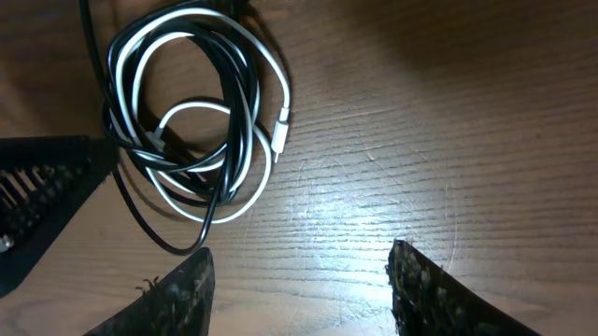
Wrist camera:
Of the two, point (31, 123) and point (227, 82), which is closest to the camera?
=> Point (227, 82)
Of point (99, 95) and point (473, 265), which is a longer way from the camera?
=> Point (99, 95)
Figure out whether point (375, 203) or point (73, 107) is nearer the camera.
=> Point (375, 203)
